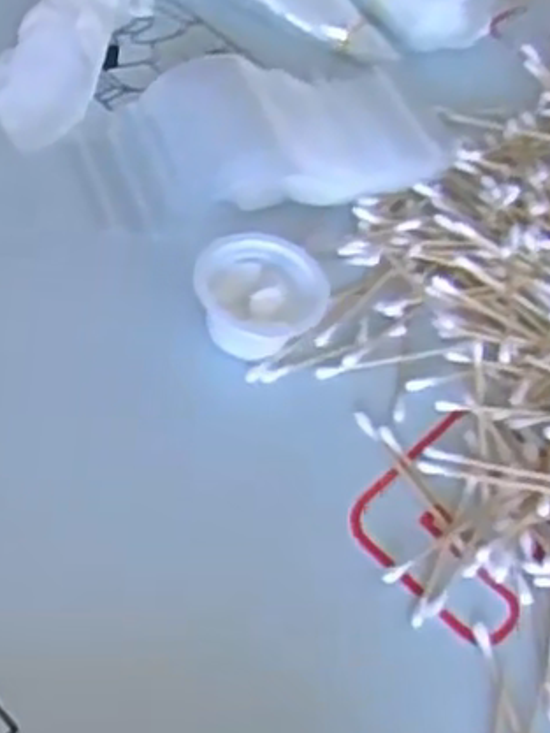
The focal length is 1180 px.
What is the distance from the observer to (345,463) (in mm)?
464

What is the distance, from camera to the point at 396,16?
60.3 cm

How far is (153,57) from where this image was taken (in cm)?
58.8

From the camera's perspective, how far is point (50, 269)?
0.494 meters

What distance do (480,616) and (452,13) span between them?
1.035ft

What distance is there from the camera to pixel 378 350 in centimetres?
49.9

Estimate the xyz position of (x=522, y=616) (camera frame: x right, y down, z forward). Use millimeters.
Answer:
(88, 88, 440)

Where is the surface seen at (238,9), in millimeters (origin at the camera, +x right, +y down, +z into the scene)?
(-19, -187, 605)

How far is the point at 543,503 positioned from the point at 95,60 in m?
0.290

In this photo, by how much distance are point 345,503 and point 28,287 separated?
0.157 metres

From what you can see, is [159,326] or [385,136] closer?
[159,326]

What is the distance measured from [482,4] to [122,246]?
0.793ft

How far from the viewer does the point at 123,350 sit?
474 millimetres

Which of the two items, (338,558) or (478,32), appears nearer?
(338,558)

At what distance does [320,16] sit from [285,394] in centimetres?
23.3

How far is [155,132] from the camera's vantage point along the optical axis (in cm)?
53.4

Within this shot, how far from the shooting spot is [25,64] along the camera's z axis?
542 mm

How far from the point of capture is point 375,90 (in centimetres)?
55.5

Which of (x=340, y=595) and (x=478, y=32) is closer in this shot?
(x=340, y=595)

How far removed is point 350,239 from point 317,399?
0.287ft

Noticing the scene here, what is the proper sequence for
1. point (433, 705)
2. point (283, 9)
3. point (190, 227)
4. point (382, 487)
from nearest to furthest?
point (433, 705), point (382, 487), point (190, 227), point (283, 9)

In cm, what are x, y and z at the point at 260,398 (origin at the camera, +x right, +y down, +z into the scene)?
(-0.6, 1.2, 47.5)

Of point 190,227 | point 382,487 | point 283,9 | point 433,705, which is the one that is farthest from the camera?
point 283,9
